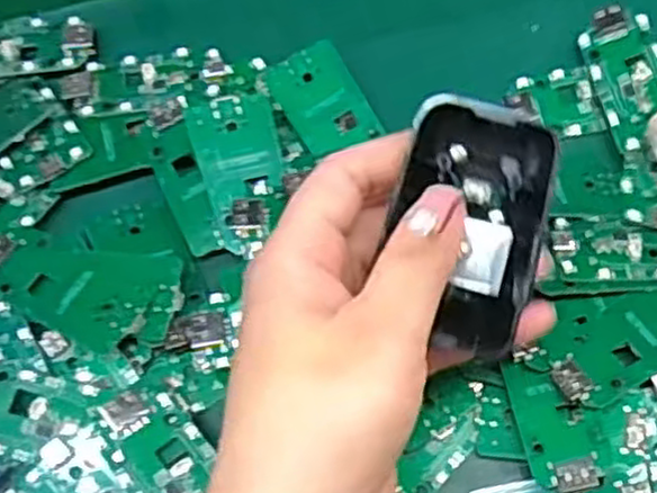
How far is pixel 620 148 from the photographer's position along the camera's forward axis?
316 millimetres

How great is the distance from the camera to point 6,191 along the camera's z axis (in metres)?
0.348

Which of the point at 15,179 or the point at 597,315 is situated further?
the point at 15,179

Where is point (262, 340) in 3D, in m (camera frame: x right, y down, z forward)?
(-0.015, 0.024, 0.208)

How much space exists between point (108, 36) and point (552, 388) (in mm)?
240

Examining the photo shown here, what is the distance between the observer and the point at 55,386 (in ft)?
1.005

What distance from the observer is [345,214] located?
0.237 meters

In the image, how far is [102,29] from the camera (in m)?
0.379

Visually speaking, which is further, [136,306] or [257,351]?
[136,306]

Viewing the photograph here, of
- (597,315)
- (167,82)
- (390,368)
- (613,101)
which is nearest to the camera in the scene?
(390,368)

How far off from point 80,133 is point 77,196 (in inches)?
1.01

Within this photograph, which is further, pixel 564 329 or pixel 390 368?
pixel 564 329

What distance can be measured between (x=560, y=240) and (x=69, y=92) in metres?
0.209

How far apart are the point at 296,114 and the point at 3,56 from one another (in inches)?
4.92

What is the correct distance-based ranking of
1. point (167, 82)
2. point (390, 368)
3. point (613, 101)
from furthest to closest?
point (167, 82) → point (613, 101) → point (390, 368)

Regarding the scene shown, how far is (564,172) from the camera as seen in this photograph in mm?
317

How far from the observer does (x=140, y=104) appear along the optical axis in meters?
0.354

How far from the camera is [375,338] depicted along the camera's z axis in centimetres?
20.1

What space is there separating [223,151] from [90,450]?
120mm

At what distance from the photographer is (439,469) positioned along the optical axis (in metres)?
0.289

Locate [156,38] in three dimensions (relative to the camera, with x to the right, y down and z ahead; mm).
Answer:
(-70, -87, 375)

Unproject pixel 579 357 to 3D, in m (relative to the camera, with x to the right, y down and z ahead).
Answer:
(0.090, 0.039, 0.278)

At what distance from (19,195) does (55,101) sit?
4.2 cm
